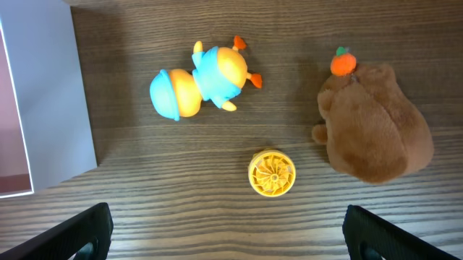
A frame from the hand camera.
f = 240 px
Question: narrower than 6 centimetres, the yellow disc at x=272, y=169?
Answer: Yes.

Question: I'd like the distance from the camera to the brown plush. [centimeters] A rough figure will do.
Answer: 19 centimetres.

